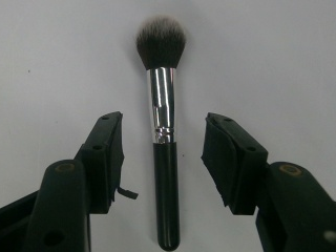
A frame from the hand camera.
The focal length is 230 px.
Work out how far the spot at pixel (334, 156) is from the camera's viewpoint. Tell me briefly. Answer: Around 18.6 cm.
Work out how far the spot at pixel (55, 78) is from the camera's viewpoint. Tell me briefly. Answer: Around 16.3 cm.
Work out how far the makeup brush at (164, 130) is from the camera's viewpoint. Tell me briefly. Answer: Around 15.5 cm.
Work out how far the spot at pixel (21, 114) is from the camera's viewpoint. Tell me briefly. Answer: Around 16.2 cm.
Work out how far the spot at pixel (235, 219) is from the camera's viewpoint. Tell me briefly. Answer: Around 18.0 cm.
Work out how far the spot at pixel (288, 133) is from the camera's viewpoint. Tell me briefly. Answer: Around 18.2 cm.
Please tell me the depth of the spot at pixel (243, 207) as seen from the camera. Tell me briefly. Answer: 8.2 cm.
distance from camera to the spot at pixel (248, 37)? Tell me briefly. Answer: Around 17.6 cm.
